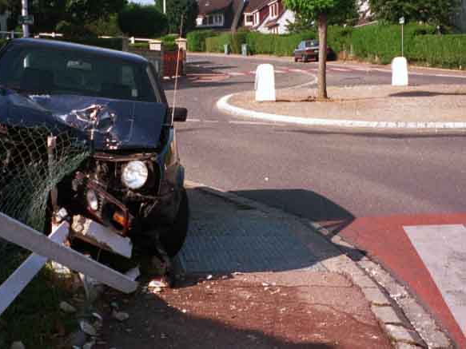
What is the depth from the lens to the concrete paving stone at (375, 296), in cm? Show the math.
Opposite edges: (362, 289), (389, 303)
True span parallel to the image plane ≈ 22.1 cm
Apparent span = √((389 − 362)² + (303 − 289)²) = 30 px
Focal length ≈ 750 px
Distance = focal length × true span / apparent span = 750 × 22.1 / 30 = 552.5 cm
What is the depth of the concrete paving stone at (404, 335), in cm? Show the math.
Opposite edges: (384, 325), (424, 348)
True span parallel to the image plane ≈ 28.2 cm
Apparent span = √((424 − 384)² + (348 − 325)²) = 46 px
Distance = focal length × true span / apparent span = 750 × 28.2 / 46 = 459.8 cm
